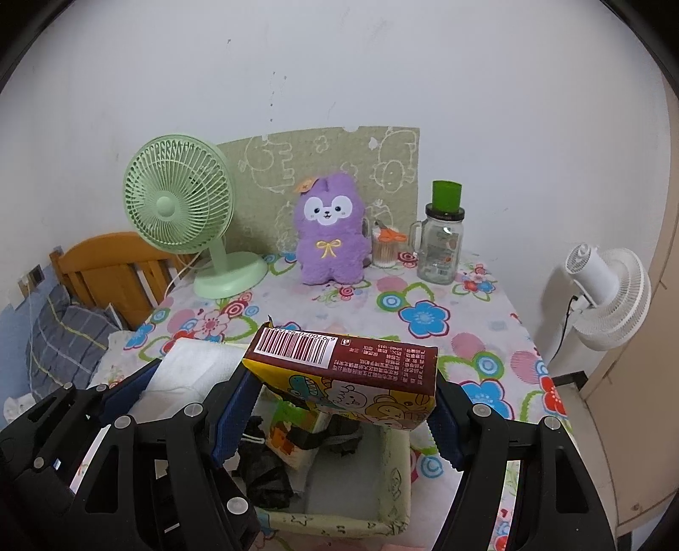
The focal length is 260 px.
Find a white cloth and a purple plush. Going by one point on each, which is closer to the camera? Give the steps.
White cloth: at (194, 366), depth ≈ 11.6 cm
Purple plush: at (333, 247), depth ≈ 46.0 cm
Comparison: 11.6 < 46.0
Closer to the camera: white cloth
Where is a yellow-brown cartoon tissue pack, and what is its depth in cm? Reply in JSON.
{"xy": [378, 381], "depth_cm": 8.2}
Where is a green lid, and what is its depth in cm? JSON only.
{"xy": [446, 192], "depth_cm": 38.3}
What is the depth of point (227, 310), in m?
0.448
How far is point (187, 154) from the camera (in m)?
0.300
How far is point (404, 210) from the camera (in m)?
0.541
